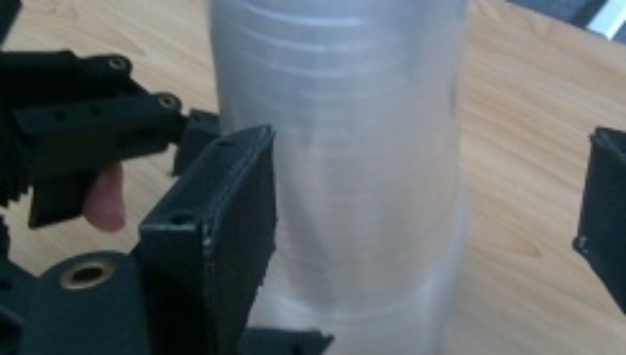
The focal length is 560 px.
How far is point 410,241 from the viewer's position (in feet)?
0.453

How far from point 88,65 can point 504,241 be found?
19.6 centimetres

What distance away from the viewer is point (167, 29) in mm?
394

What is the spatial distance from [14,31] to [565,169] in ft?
1.221

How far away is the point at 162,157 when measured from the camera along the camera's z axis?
1.042 feet

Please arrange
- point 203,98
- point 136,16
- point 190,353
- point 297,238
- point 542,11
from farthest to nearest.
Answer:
point 542,11, point 136,16, point 203,98, point 297,238, point 190,353

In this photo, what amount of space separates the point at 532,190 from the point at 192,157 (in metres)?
0.183

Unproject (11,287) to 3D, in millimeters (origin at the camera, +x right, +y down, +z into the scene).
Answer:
(-64, 23, 128)

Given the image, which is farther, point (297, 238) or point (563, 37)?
point (563, 37)

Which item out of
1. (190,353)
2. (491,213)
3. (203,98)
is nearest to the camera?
(190,353)

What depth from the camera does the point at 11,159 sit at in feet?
0.504

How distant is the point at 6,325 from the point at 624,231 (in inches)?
4.72

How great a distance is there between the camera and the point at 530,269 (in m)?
0.255

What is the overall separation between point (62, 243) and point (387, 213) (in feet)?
0.686

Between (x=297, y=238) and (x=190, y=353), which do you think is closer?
(x=190, y=353)

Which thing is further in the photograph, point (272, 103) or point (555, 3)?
point (555, 3)

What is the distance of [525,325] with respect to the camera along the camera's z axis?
0.239 meters

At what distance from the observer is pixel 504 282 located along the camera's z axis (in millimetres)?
252

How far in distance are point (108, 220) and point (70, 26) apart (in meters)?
0.265

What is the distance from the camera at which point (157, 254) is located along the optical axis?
0.070 m

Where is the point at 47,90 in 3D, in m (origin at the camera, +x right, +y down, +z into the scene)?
(-0.076, -0.025, 0.168)

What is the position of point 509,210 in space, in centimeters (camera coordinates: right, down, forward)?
(10.1, 1.7, 27.7)

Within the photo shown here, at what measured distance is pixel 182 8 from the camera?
408 millimetres
